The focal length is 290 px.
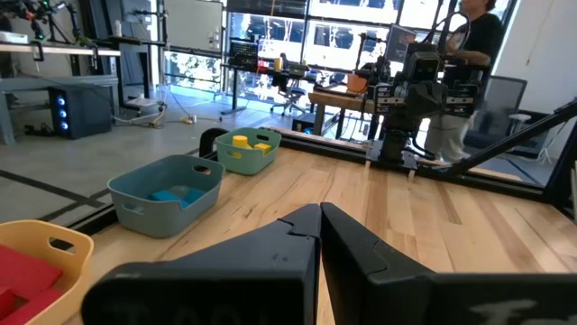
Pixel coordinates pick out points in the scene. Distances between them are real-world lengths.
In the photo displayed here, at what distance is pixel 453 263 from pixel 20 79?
362.8 cm

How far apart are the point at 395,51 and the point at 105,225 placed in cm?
314.6

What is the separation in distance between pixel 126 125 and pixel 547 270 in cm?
401.0

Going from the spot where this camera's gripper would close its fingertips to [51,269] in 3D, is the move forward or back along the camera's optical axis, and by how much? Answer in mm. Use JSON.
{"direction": "forward", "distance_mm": 157}

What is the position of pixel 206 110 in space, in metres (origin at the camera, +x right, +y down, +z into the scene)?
(-1.327, -0.864, 4.579)

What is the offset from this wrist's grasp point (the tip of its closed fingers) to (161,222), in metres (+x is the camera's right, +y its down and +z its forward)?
(-0.169, 0.051, 0.248)

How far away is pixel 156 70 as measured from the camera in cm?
454.0

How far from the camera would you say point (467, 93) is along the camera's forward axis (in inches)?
21.06

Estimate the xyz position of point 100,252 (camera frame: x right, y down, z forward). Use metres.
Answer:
(-0.222, 0.100, 0.336)

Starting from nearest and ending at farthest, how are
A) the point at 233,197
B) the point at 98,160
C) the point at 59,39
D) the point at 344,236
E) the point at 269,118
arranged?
the point at 344,236
the point at 233,197
the point at 98,160
the point at 59,39
the point at 269,118

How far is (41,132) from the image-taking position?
296.5cm

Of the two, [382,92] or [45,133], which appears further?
[45,133]

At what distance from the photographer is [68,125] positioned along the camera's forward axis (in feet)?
9.50

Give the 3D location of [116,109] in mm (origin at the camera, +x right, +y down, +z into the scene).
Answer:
(-2200, -705, 3652)

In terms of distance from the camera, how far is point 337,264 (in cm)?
7.8

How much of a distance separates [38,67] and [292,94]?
319.3 cm

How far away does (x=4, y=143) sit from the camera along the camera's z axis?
2.65m

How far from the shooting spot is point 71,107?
286.5cm

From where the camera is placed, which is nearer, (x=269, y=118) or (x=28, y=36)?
(x=28, y=36)

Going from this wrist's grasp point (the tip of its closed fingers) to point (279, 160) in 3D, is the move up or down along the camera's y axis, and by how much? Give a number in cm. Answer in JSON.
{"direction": "up", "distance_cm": 3.2}

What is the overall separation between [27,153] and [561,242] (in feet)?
11.35

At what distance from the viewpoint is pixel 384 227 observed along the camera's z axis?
470mm

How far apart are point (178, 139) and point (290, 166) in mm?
2983

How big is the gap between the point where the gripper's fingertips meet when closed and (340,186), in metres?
0.50

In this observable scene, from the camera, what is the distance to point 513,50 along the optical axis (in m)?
3.60

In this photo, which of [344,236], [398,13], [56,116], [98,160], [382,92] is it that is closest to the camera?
[344,236]

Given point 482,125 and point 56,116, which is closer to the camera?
point 482,125
